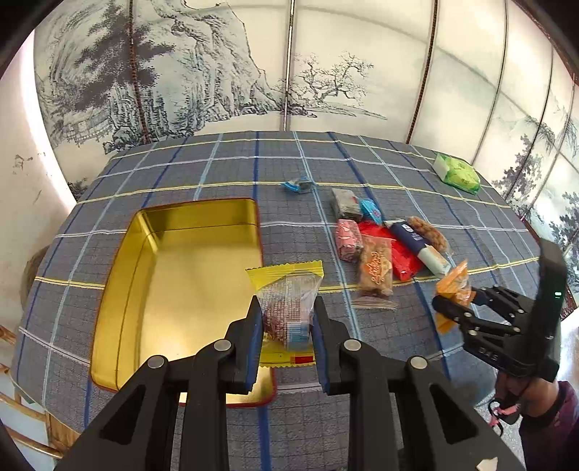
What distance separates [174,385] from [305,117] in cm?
79.1

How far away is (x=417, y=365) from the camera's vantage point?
0.062m

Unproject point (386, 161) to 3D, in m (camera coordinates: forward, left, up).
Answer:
(0.507, -0.254, 0.221)

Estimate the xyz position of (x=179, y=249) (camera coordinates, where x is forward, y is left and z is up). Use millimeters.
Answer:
(282, 150, -4)

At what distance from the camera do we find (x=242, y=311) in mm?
234

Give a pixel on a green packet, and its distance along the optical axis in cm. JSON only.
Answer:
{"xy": [457, 175], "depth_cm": 44.3}

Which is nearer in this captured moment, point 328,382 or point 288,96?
point 328,382

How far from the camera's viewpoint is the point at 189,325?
21.5cm

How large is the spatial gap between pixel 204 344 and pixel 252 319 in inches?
5.70

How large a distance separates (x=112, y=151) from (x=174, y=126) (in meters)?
0.278

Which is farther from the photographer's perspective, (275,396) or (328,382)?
(275,396)

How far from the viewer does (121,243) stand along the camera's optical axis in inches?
8.56

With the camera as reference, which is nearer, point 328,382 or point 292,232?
point 328,382

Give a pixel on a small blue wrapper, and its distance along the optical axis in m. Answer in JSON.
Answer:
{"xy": [296, 185], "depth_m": 0.359}

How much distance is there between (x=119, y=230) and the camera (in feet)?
0.975

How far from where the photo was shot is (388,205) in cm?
37.4

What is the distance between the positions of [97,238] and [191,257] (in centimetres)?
20.6

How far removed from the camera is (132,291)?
0.227m

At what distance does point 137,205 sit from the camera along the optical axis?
340mm
